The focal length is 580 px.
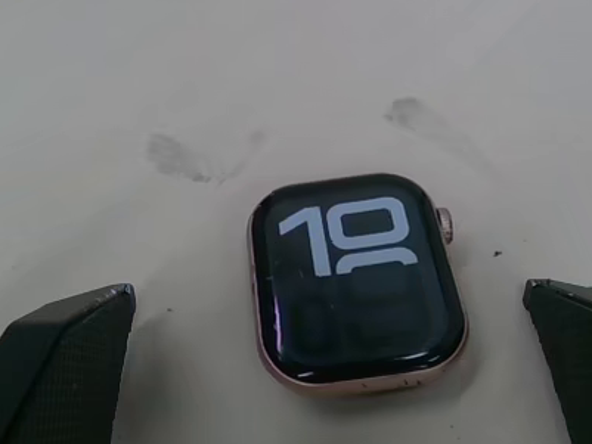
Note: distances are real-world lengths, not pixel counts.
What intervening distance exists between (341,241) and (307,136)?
0.036 meters

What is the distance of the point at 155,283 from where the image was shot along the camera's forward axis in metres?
0.109

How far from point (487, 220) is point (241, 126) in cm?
5.6

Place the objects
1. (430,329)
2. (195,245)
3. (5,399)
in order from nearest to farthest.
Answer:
(5,399) → (430,329) → (195,245)

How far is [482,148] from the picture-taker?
123mm

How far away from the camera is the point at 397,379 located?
0.090 meters

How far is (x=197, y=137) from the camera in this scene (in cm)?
12.9

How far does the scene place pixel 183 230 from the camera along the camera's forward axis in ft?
0.378

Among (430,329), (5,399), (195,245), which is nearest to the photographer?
(5,399)

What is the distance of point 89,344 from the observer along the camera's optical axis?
79 mm

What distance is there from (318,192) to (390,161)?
0.024 m

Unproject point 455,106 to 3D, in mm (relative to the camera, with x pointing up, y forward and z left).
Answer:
(25, 130, -35)

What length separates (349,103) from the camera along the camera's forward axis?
0.132 m

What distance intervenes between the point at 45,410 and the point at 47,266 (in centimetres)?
5.3

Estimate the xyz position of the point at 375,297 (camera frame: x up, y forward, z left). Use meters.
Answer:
(-0.012, 0.093, -0.013)

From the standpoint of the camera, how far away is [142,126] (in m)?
0.132

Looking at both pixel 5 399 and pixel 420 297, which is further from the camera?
pixel 420 297

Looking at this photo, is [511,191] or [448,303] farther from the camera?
[511,191]

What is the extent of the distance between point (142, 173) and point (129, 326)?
3.8 cm

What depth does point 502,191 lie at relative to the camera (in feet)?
0.381

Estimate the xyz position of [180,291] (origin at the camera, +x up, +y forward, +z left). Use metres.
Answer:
(-0.013, 0.108, 0.021)

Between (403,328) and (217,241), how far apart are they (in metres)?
0.041

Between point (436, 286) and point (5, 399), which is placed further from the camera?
point (436, 286)
